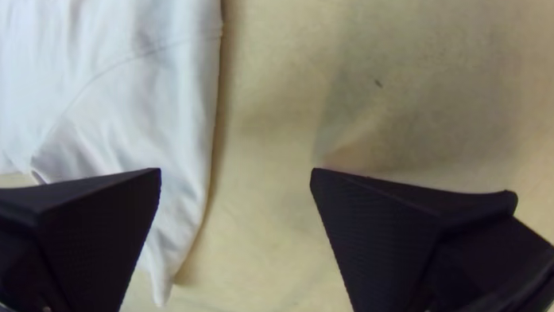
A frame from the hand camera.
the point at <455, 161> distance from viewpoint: 10.8 cm
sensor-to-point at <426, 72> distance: 9.7 cm
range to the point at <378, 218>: 7.2 cm
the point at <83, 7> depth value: 12.0 cm
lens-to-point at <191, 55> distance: 11.6 cm
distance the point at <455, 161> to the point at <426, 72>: 4.4 cm
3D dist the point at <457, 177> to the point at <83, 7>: 23.3 cm
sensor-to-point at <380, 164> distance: 11.7 cm
